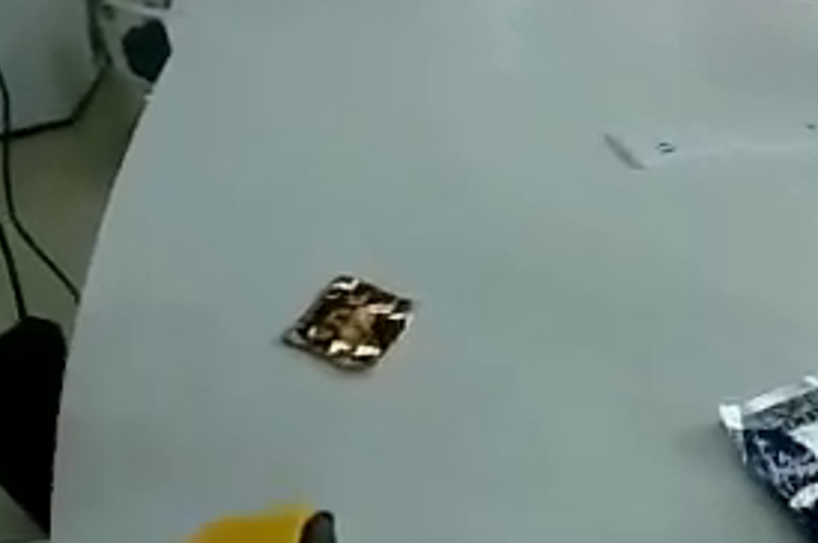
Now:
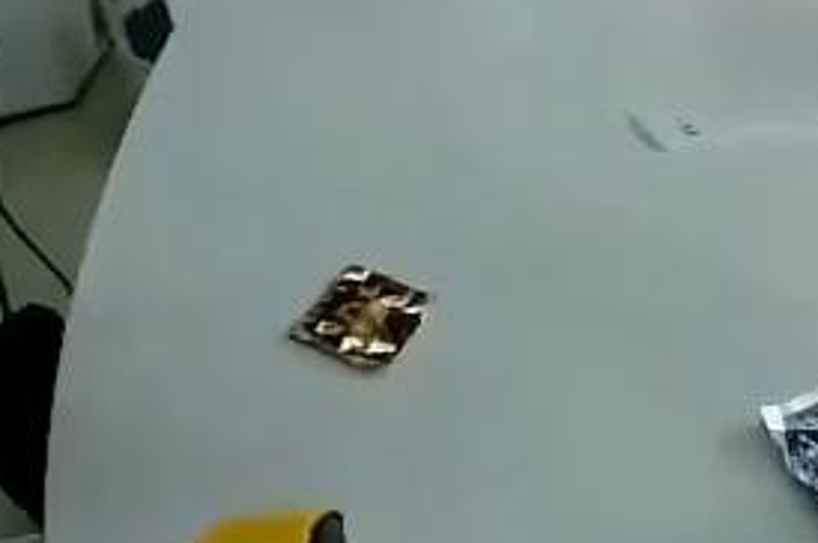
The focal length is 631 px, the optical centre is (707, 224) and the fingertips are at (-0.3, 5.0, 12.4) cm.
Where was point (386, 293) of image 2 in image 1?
[373, 301]
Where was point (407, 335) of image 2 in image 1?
[391, 339]
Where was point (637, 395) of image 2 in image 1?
[605, 397]
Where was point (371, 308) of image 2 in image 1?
[359, 315]
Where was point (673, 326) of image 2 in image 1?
[641, 334]
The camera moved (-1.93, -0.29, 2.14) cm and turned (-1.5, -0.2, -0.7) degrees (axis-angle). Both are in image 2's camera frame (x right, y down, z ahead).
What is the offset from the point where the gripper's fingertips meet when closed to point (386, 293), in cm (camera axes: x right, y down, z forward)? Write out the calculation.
Match in image 1: (373, 301)
Lens distortion: too large to triangulate
Depth ≈ 31.0 cm
Right of the camera ≈ -17.4 cm
Down from the camera ≈ 3.8 cm
Offset = (right, down, depth) - fingertips = (-17.4, 3.8, 31.0) - (-0.3, 5.0, 12.4) = (-17.1, -1.2, 18.6) cm
Would closing now pinch that exact spot? no
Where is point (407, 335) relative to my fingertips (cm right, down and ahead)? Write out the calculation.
Match in image 1: (391, 339)
Lens distortion: too large to triangulate
Depth ≈ 29.4 cm
Right of the camera ≈ -15.4 cm
Down from the camera ≈ 5.7 cm
Offset = (right, down, depth) - fingertips = (-15.4, 5.7, 29.4) - (-0.3, 5.0, 12.4) = (-15.1, 0.7, 17.0) cm
Would closing now pinch that exact spot? no
